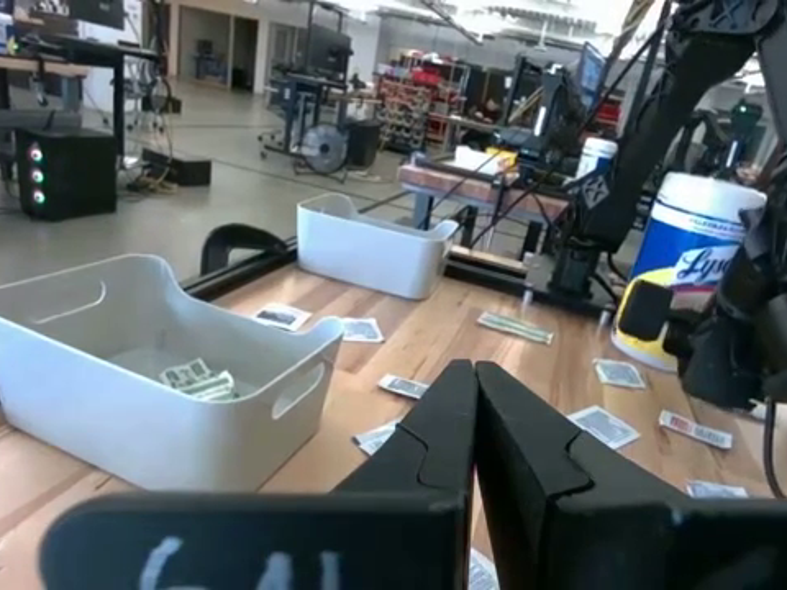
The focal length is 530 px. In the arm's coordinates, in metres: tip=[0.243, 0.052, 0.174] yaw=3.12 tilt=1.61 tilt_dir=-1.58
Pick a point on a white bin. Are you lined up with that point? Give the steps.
White bin: at (87, 326)
Where the gripper would land if lowered straight down: below the image
Error right in the image ≈ -0.244 m
Error up in the image ≈ 0.265 m
Image right, in the arm's axes = (cos(yaw), sin(yaw)) = (cos(3.12), sin(3.12)) = (-1.000, 0.022)
Image up, in the arm's axes = (-sin(yaw), cos(yaw)) = (-0.022, -1.000)
Move = error right × image right + error up × image up = -0.244 × (-1.000, 0.022) + 0.265 × (-0.022, -1.000) = (0.238, -0.270) m
New position = tip + move = (0.243, 0.052) + (0.238, -0.270) = (0.481, -0.218) m
Length of the move = √(0.238² + (-0.270)²) = 0.360 m
Lined up (within 0.02 m)? 0.360 ≥ 0.02, so no
